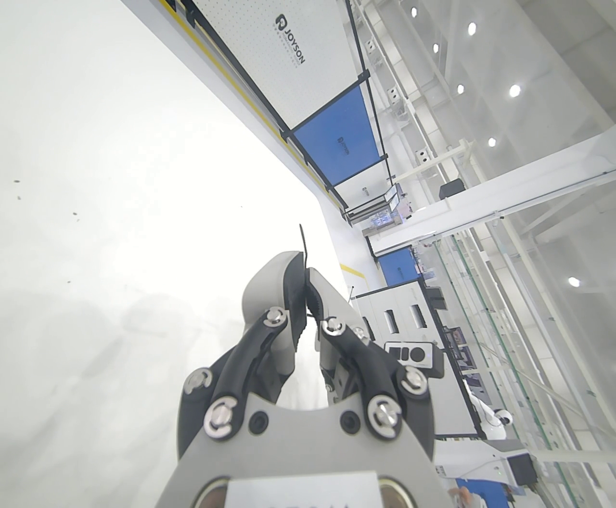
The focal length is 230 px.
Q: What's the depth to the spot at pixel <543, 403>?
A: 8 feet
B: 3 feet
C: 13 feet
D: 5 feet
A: C
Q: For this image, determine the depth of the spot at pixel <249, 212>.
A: 1 foot.
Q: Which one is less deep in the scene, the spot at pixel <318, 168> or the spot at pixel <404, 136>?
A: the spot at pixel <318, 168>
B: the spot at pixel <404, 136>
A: A
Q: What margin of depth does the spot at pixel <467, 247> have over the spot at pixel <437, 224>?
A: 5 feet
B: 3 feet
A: B
